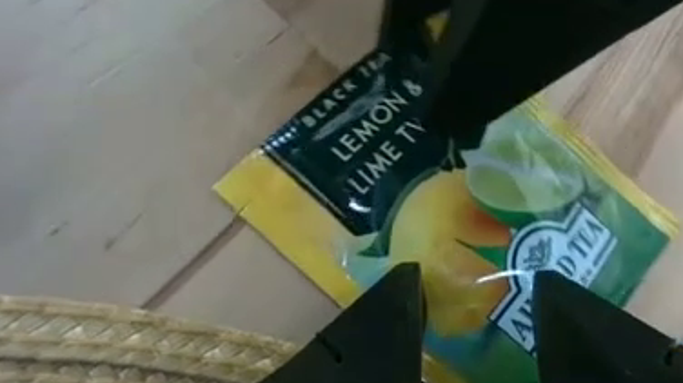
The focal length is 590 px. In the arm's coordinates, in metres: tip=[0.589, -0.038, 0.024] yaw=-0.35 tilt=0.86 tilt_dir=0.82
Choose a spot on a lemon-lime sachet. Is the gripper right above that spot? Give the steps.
Lemon-lime sachet: pixel (458, 229)
Going straight down, the gripper lands at: (480, 293)
Gap right in the picture ≈ -0.008 m
Gap up in the picture ≈ 0.009 m
Picture right, in the arm's axes = (cos(yaw), sin(yaw)) = (cos(-0.35), sin(-0.35)) = (0.939, -0.343)
Picture up, in the arm's axes = (-sin(yaw), cos(yaw)) = (0.343, 0.939)
Move = gap right * picture right + gap up * picture up = -0.008 * (0.939, -0.343) + 0.009 * (0.343, 0.939) = (-0.004, 0.011) m
Goal = tip + move = (0.589, -0.038) + (-0.004, 0.011) = (0.585, -0.027) m
Distance to move = sqrt((-0.004)^2 + 0.011^2) = 0.012 m
Lined up (within 0.02 m)? 0.012 < 0.02, so yes
